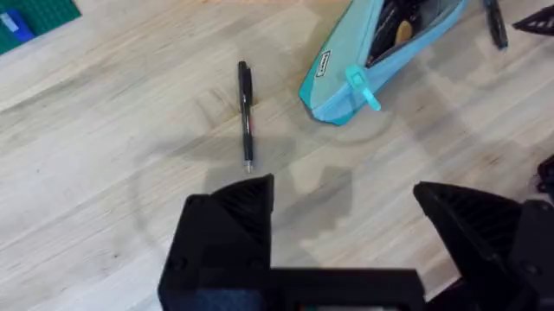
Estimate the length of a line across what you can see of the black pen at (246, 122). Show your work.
Real size: about 14.2 cm
Endpoints: (244, 61), (248, 172)
Size in pixels = sqrt((248 - 244)^2 + (172 - 61)^2) = 111 px
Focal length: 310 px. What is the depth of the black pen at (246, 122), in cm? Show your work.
Distance from the camera = focal length * real size / size in pixels = 310 * 14.2 / 111 = 39.7 cm
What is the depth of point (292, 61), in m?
0.422
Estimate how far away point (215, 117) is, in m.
0.405
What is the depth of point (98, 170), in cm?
38.2
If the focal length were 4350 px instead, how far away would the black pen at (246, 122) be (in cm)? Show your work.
Distance from the camera = focal length * real size / size in pixels = 4350 * 14.2 / 111 = 556.5 cm
